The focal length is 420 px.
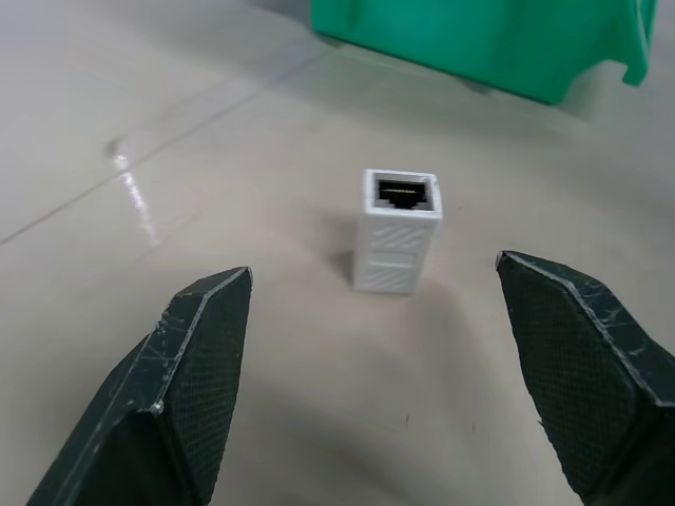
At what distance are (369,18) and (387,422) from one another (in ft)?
0.658

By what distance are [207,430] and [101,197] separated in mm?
127

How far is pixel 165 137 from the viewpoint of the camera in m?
0.185

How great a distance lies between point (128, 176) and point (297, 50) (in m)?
0.131

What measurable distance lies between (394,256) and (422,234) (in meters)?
0.011

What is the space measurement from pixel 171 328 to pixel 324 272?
71 mm

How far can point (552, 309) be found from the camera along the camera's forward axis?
0.076 metres

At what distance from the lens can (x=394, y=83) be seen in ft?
0.715

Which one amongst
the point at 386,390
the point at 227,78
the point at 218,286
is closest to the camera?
the point at 218,286

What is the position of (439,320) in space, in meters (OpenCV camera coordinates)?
(0.030, 0.020, 0.122)

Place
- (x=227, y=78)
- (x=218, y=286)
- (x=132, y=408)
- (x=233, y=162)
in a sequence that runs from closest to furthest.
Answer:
(x=132, y=408)
(x=218, y=286)
(x=233, y=162)
(x=227, y=78)

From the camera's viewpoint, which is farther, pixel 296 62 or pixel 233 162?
pixel 296 62

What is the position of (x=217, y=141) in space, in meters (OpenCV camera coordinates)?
(-0.053, -0.050, 0.184)

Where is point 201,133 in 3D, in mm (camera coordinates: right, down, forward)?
(-62, -55, 188)

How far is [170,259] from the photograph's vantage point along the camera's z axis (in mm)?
139

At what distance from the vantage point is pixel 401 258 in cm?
11.8

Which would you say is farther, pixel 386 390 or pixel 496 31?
pixel 496 31

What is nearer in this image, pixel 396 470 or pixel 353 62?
pixel 396 470

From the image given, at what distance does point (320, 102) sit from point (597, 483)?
186 mm

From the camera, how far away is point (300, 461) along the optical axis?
3.64 inches

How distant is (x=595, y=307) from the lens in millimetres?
68

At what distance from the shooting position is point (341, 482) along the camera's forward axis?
0.300 ft

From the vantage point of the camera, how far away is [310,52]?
24.1 centimetres
